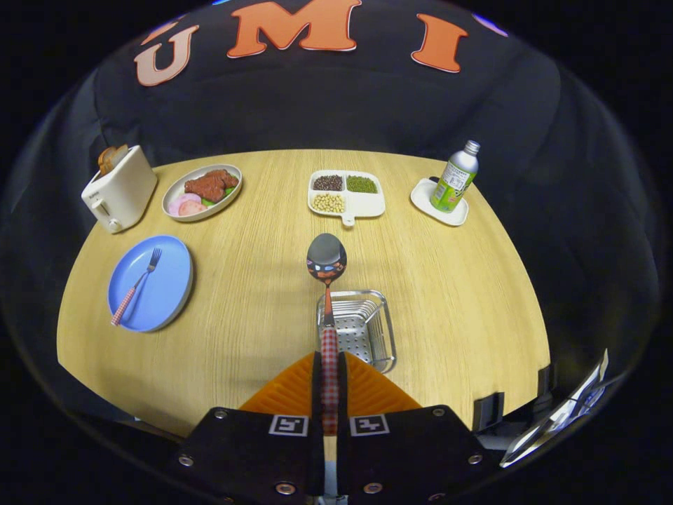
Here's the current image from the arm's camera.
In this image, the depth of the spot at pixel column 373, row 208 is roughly 44.0 cm.
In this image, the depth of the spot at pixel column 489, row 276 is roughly 37.2 cm.
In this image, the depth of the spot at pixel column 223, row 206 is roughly 42.7 cm.
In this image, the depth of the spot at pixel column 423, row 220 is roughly 44.3 cm.
